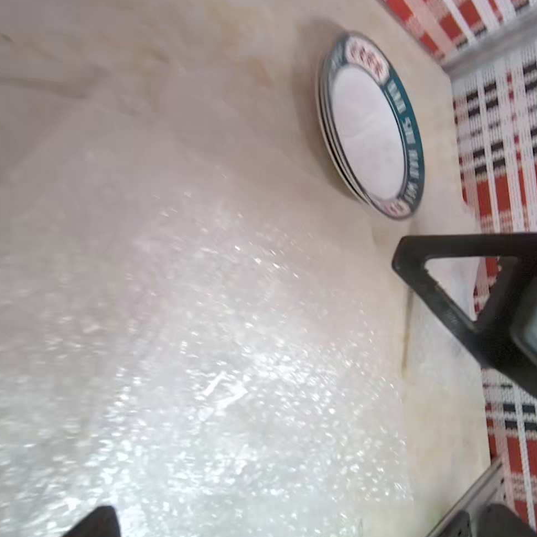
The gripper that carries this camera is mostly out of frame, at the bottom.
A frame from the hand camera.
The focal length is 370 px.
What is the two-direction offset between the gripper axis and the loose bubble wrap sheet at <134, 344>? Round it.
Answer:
10 centimeters to the left / 4 centimeters down.
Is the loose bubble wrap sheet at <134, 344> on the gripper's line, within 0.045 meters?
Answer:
No.
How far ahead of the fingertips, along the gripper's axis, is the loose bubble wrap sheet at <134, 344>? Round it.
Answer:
About 14 centimeters.
